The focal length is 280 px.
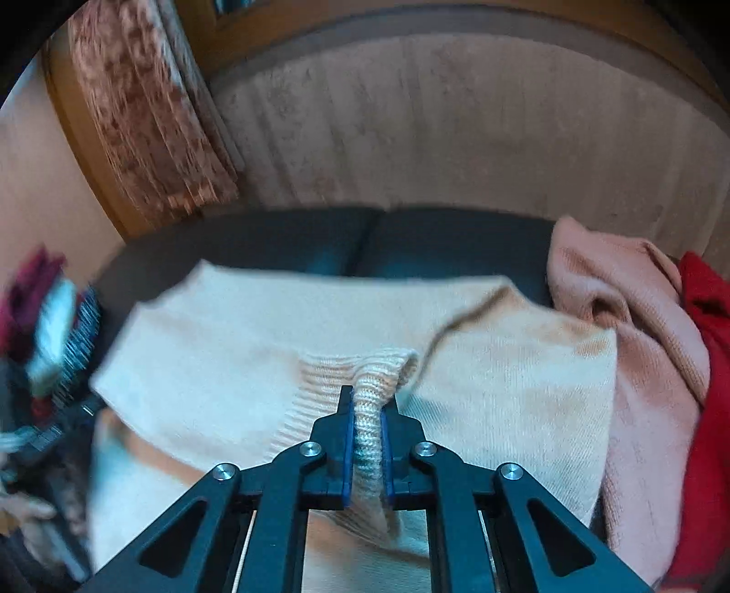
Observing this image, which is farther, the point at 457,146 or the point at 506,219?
the point at 457,146

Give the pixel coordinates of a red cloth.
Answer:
(724,410)

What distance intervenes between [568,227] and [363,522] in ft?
0.997

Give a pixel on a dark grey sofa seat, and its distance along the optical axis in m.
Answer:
[291,241], 0.351 m

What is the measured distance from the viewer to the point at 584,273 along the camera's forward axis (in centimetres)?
19.0

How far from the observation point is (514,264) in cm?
25.3

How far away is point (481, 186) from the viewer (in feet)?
1.605

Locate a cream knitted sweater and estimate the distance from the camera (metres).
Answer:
[255, 347], 0.220 metres

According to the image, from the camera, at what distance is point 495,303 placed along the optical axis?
0.196m

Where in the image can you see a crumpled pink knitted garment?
(639, 310)

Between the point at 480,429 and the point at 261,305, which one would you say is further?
the point at 261,305

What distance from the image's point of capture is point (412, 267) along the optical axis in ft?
0.919

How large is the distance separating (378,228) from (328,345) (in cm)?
18.2

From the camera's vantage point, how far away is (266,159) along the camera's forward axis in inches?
23.04

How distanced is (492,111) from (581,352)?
43.0 cm

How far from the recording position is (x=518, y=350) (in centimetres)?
17.3

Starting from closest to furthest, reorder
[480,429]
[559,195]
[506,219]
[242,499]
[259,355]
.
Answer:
[242,499] < [480,429] < [259,355] < [506,219] < [559,195]

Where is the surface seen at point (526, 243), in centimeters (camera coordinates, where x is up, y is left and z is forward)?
(7.6, -18.0, 26.7)

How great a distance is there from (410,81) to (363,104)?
0.107 m

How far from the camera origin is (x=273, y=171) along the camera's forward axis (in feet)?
2.001

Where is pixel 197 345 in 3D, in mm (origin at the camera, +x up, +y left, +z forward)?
(-32, 156, 230)
